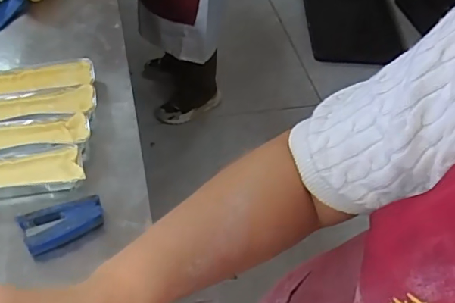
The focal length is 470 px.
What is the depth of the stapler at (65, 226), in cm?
67.0
